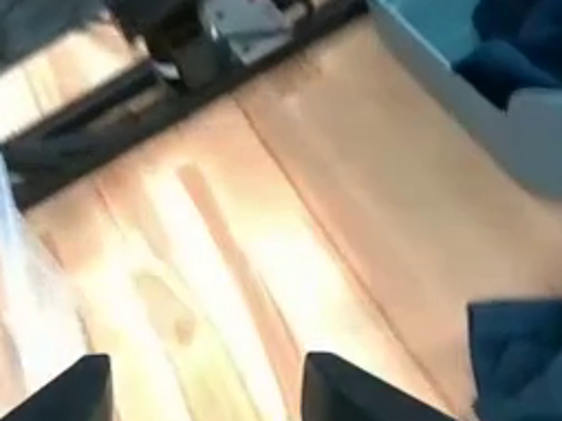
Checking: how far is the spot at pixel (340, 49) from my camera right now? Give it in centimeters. about 61.7cm
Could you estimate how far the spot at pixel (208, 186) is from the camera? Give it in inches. about 22.4in
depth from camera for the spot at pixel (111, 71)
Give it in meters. about 0.666m
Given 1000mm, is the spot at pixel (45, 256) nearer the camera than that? yes
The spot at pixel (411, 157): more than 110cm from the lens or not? no
